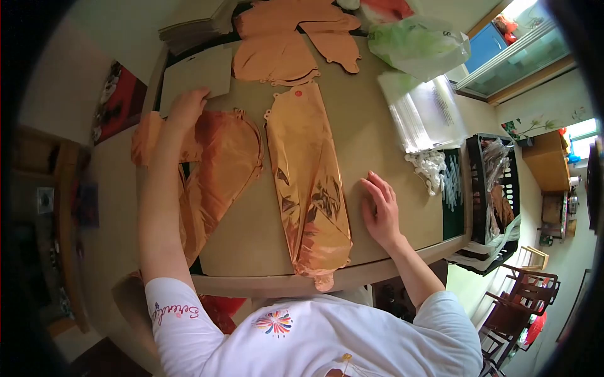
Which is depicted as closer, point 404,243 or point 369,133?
point 404,243

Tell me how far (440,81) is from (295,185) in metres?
0.52

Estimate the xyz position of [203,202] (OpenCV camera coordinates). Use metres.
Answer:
(-0.221, 0.034, 0.371)

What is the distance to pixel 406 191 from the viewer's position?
0.41 metres

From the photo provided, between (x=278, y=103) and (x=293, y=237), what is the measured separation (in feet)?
0.92

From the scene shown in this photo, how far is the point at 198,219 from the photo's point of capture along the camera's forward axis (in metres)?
0.37

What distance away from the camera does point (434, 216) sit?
0.41 m

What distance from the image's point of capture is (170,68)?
362 mm

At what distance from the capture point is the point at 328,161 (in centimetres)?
38.3

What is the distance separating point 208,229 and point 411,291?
18.39 inches

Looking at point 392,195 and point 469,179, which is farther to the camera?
point 469,179

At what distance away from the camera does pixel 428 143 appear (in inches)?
15.18

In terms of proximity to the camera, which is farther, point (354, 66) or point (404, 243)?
point (354, 66)

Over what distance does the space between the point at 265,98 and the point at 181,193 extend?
0.917ft

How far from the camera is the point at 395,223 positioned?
0.35 meters

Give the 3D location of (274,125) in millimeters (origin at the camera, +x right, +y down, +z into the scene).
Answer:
(-66, -127, 380)

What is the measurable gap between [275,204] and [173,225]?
0.20 m

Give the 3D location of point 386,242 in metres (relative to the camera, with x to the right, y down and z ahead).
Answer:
(0.158, 0.110, 0.349)

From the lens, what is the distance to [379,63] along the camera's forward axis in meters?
0.41

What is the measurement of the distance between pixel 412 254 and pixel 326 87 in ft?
1.34

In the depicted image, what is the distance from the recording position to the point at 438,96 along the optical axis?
1.306ft
